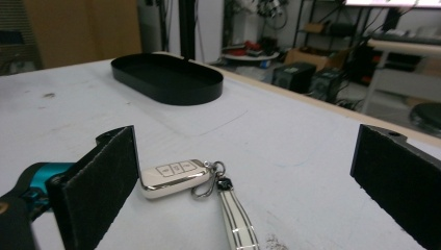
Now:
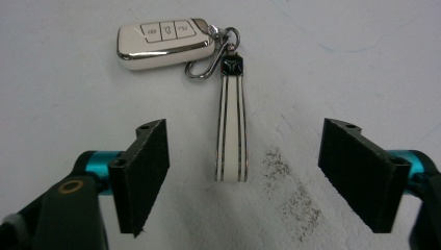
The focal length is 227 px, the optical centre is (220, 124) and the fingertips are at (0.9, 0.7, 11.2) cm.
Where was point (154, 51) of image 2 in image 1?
[170, 181]
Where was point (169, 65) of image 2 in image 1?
[178, 191]
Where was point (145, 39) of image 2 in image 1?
[161, 175]
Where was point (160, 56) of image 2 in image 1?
[174, 185]
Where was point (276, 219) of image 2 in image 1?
out of view
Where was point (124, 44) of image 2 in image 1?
[146, 180]
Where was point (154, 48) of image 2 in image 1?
[169, 179]
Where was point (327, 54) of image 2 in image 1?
[282, 169]
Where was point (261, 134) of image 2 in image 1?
[258, 227]
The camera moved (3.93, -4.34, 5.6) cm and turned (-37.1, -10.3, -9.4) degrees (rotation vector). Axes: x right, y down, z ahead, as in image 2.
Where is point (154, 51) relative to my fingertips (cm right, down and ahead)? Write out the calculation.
Same point in image 1: (170, 181)
Lens distortion: small
With the camera's turn undone = (170, 181) rotated by (37.1, 10.3, 9.4) degrees = (215, 22)
Parallax in x = 215 − 154 = 61 px
Pixels from centre = 215 − 220 = -5 px
Depth = (focal length × move right − pixels from centre × move ahead) / parallax = (227 × 3.93 − (-5) × 5.6) / 61 = (892.11 − (-28)) / 61 = 920.11 / 61 = 15.1 cm
Right of the camera = (x − centre x) × depth / focal length = (154 − 220) × 15.1 / 227 = -4.4 cm
Down from the camera = (y − centre y) × depth / focal length = (51 − 124) × 15.1 / 227 = -4.9 cm
Offset = (right, down, depth) − fingertips = (-4.4, -4.9, 15.1) − (0.9, 0.7, 11.2) = (-5.3, -5.6, 3.9) cm
Between the fingers? no
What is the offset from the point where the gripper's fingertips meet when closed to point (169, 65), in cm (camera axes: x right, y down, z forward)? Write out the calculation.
Same point in image 1: (178, 191)
Lens distortion: small
With the camera's turn undone = (178, 191) rotated by (37.1, 10.3, 9.4) degrees = (222, 34)
Parallax in x = 222 − 169 = 53 px
Pixels from centre = 222 − 220 = 2 px
Depth = (focal length × move right − pixels from centre × move ahead) / parallax = (227 × 3.93 − 2 × 5.6) / 53 = (892.11 − 11.2) / 53 = 880.91 / 53 = 16.6 cm
Right of the camera = (x − centre x) × depth / focal length = (169 − 220) × 16.6 / 227 = -3.7 cm
Down from the camera = (y − centre y) × depth / focal length = (65 − 124) × 16.6 / 227 = -4.3 cm
Offset = (right, down, depth) − fingertips = (-3.7, -4.3, 16.6) − (0.9, 0.7, 11.2) = (-4.6, -5.0, 5.4) cm
Between the fingers? no
